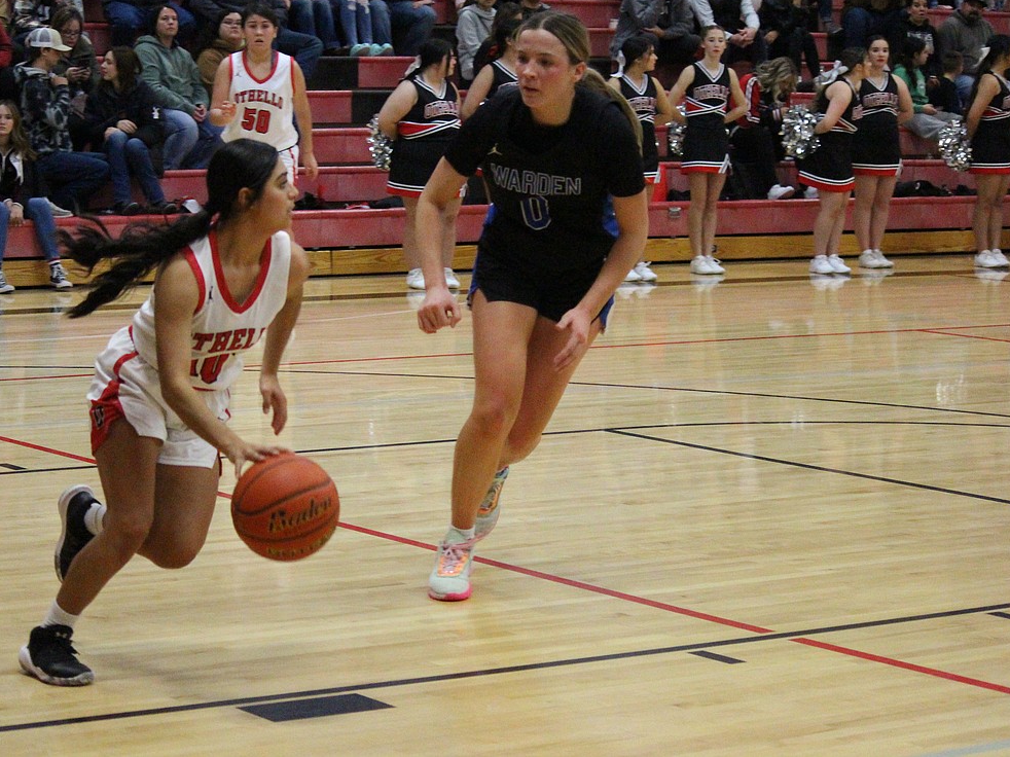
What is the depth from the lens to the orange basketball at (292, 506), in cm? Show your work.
Edge pixels: (230, 506), (340, 506)
Actual size parallel to the image plane: about 22.5 cm
Apparent size = 340 - 230 = 110 px
Focal length: about 1550 px
Depth = focal length * actual size / apparent size = 1550 * 22.5 / 110 = 317.0 cm
